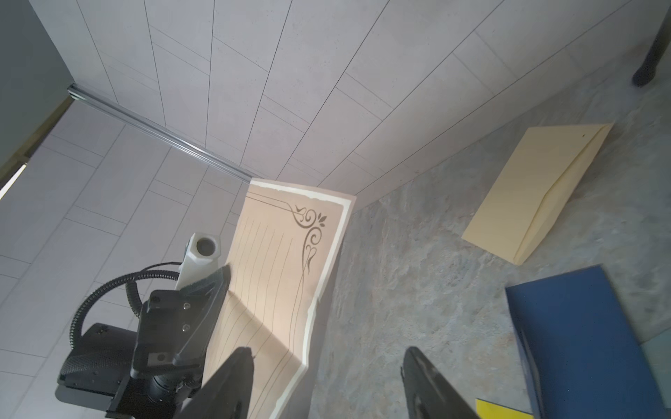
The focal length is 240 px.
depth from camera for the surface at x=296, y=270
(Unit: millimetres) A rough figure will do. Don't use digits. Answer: One hundred fifty-two millimetres.
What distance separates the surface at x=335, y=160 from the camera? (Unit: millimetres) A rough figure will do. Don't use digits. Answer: Seven hundred six millimetres.
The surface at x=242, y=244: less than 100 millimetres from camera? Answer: No.
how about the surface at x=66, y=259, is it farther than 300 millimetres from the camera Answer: Yes.
